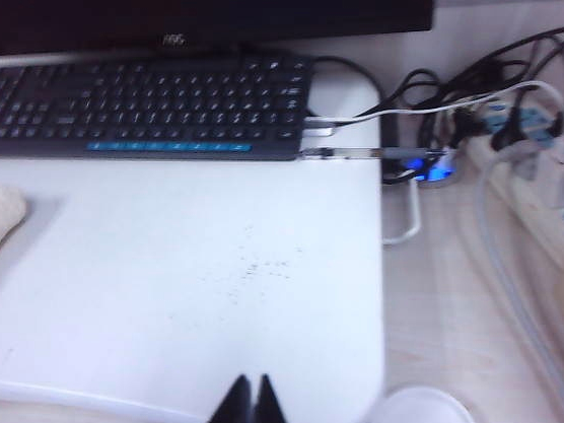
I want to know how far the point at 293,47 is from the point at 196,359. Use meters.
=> 0.404 meters.
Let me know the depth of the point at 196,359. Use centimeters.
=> 30.5 centimeters.
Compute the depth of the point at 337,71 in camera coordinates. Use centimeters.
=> 57.9 centimeters.
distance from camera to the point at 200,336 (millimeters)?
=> 318 millimeters.
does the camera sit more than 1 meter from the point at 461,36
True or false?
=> False.
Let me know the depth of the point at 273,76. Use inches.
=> 20.0 inches.
